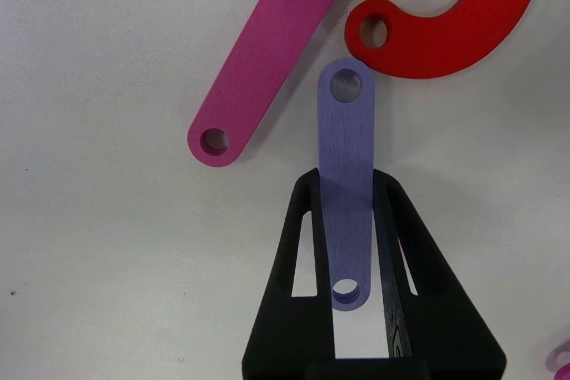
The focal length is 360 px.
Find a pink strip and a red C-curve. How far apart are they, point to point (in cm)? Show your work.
Pink strip: at (258, 77), depth ≈ 11.2 cm
Red C-curve: at (436, 39), depth ≈ 11.3 cm
Gap across the image ≈ 5.8 cm
Depth gap = 11.3 - 11.2 = 0.1 cm
Distance = sqrt(gap across the image^2 + depth gap^2) = sqrt(5.8^2 + 0.1^2) = 5.8 cm
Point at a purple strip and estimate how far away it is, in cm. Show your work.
Pixel: (346, 138)
Opposite edges: (346, 57), (346, 311)
Apparent span = 311 - 57 = 254 px
True span ≈ 8.5 cm
Distance = focal length * true span / apparent span = 360 * 8.5 / 254 = 12.0 cm
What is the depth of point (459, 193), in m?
0.138
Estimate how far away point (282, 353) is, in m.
0.068
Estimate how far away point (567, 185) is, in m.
0.141
